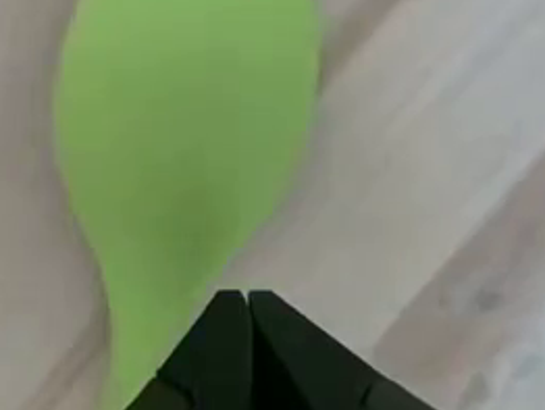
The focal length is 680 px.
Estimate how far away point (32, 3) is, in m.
0.109
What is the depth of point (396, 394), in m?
0.070
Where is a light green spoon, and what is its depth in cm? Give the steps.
Pixel: (184, 103)
Edge pixels: (56, 136), (290, 175)
Apparent size = sqrt((290 - 56)**2 + (175 - 136)**2) = 237 px
Real size ~ 4.2 cm
Depth = focal length * real size / apparent size = 680 * 4.2 / 237 = 12.1 cm
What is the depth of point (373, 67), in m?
0.119
